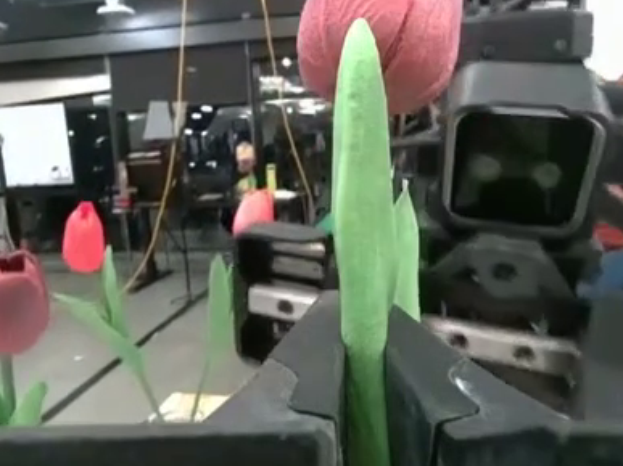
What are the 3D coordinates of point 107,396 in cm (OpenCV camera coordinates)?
(-104.1, 83.1, 263.3)

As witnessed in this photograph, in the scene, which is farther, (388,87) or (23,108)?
(23,108)

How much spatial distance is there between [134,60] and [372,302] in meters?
5.354

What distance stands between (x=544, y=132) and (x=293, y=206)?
4.294m

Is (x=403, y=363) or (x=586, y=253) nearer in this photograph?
(x=403, y=363)

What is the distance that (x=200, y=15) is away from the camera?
474.8 cm

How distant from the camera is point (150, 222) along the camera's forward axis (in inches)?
188.53

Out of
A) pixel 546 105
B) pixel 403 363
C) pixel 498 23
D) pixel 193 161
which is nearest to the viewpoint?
pixel 403 363

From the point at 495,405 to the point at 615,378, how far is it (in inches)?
4.74

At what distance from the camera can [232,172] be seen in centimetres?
465.8

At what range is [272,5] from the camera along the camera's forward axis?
467.2cm

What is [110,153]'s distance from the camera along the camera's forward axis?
507.2 centimetres

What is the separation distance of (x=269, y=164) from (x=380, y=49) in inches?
180.64

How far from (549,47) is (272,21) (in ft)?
16.031

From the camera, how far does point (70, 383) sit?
9.179 feet

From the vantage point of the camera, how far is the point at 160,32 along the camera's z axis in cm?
482.9

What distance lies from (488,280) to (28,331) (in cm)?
17.7

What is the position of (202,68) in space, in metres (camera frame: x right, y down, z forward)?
(-1.021, -1.535, 4.814)

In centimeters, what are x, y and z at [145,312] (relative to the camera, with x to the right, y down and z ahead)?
(-125.3, 60.0, 391.8)

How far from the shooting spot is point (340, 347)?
0.264ft

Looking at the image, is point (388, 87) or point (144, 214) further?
point (144, 214)

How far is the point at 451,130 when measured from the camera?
16.8cm

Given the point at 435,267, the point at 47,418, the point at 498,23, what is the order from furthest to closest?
the point at 47,418
the point at 498,23
the point at 435,267
